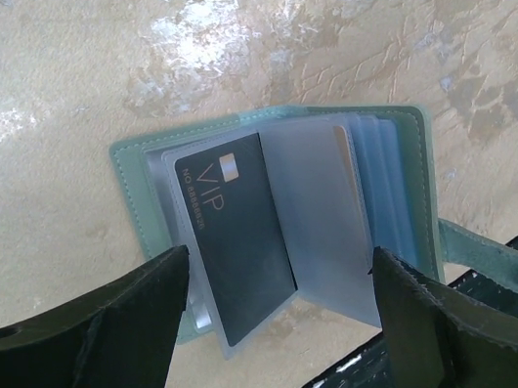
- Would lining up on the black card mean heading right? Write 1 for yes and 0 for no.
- 0
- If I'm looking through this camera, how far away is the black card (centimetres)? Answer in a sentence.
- The black card has a depth from the camera of 17cm.
